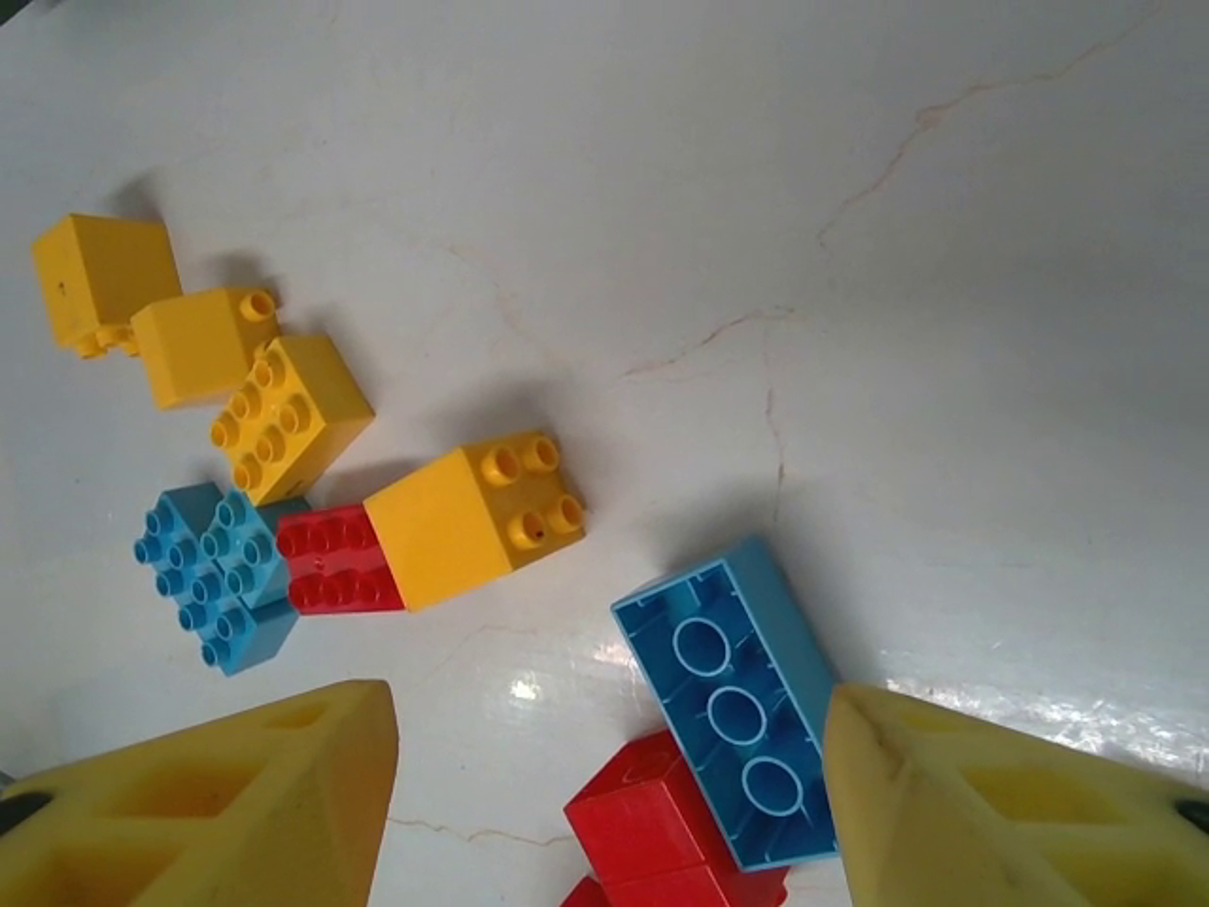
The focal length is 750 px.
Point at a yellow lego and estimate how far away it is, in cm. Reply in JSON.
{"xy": [488, 509], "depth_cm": 17.0}
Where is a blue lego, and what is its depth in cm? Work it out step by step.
Location: (720, 637)
Edge pixels: (683, 749), (831, 675)
Span in the image = √((831 − 683)² + (749 − 675)²) = 165 px
Actual span ≈ 3.6 cm
Depth = focal length × actual span ÷ span in the image = 750 × 3.6 ÷ 165 = 16.4 cm
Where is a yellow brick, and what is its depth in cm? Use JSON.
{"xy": [299, 407], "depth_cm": 21.4}
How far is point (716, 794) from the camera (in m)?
0.160
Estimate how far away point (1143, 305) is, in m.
0.127
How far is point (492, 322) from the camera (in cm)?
20.0
